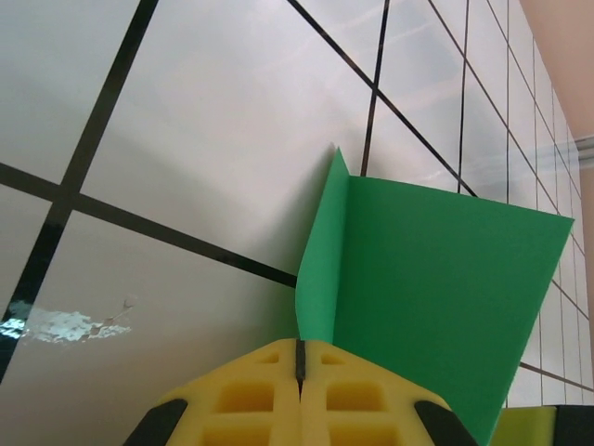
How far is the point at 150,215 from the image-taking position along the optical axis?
0.299 feet

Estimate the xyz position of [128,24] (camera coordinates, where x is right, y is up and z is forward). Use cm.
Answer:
(-4.2, 5.1, 9.2)

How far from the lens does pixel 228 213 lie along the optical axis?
10.8 centimetres

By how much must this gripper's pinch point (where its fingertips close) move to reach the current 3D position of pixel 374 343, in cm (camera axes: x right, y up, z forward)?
(2.6, -0.7, 3.4)

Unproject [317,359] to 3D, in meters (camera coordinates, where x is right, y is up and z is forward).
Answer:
(0.005, -0.029, 0.080)

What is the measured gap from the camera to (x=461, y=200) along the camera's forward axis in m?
0.122

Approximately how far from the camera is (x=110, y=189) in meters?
0.085

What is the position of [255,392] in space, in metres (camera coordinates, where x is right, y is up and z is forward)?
(-0.008, -0.033, 0.072)

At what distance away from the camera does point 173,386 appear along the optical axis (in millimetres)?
91

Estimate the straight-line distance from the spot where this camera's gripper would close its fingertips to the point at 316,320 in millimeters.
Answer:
30

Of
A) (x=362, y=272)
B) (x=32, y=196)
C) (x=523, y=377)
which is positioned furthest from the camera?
(x=523, y=377)

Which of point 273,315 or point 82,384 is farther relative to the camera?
point 273,315

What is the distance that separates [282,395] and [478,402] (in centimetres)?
7.4

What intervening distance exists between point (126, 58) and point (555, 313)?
471mm

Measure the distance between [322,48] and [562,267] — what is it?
46.0 cm

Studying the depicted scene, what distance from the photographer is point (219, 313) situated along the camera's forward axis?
0.102 metres

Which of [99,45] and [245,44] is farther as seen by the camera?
[245,44]

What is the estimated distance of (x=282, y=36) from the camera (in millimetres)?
132

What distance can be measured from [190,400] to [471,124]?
26.9cm

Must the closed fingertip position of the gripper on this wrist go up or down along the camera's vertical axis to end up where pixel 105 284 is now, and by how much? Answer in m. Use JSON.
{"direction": "up", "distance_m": 0.021}

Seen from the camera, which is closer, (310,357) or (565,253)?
(310,357)

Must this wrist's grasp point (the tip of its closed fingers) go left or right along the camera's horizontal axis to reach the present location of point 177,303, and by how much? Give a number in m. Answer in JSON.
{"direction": "left", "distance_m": 0.032}

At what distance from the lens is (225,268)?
10.5 centimetres

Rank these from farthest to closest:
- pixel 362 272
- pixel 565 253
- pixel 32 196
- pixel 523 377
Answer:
pixel 565 253, pixel 523 377, pixel 362 272, pixel 32 196

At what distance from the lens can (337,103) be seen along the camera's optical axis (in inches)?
5.94

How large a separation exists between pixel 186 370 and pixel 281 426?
0.149ft

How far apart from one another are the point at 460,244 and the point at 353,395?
2.71 inches
